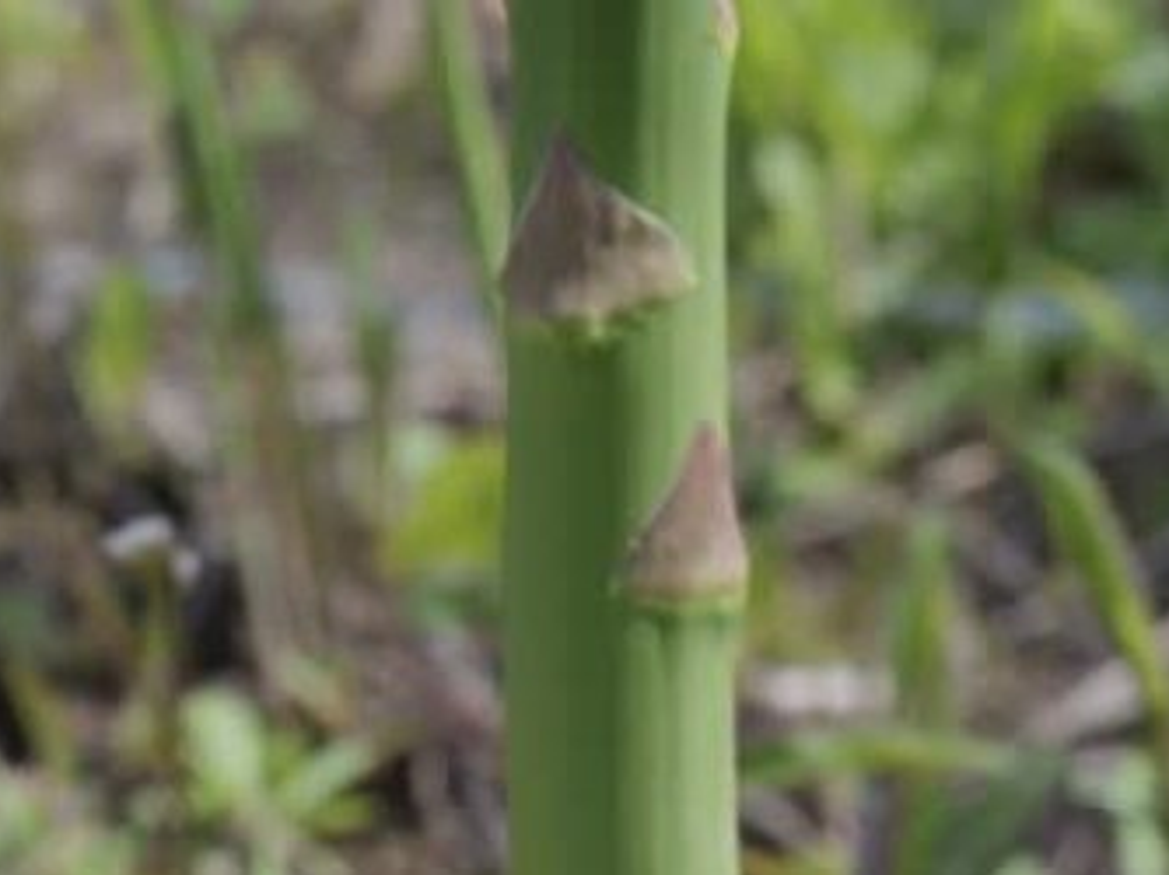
1. What's the camera depth reading for the pointed scale on stalk at [589, 253]? Answer in a sentence.
The camera is 11.3 inches from the pointed scale on stalk at [589, 253].
2. How far from the camera would you say the spot at [575, 481] is? Tell me briefly.
Roughly 11.6 inches from the viewpoint.
3. Need depth of the spot at [607, 442] from the camera. Answer in a sentence.
The depth is 11.5 inches.
